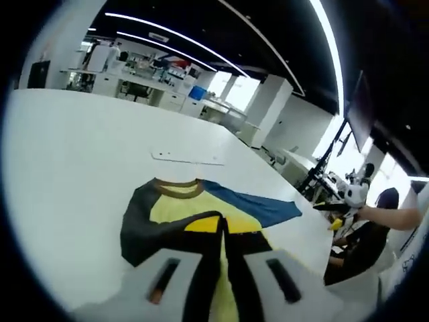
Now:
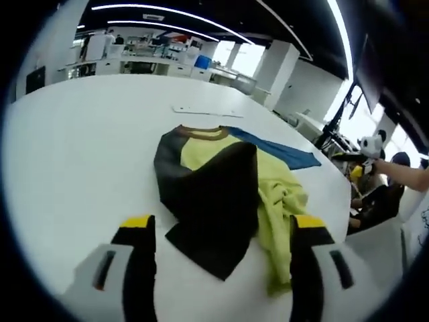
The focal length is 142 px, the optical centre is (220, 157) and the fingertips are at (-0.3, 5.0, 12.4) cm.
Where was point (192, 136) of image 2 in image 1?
[164, 193]
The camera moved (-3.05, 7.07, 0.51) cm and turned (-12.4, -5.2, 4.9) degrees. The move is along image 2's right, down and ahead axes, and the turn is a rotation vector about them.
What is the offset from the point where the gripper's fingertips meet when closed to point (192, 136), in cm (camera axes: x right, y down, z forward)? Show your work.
Same point in image 1: (164, 193)
Lens distortion: too large to triangulate
Estimated depth ≈ 31.5 cm
Right of the camera ≈ -6.5 cm
Down from the camera ≈ -4.7 cm
From the fingertips = (right, down, depth) − fingertips = (-6.5, -4.7, 31.5) − (-0.3, 5.0, 12.4) = (-6.2, -9.7, 19.1) cm
Between the fingers? no
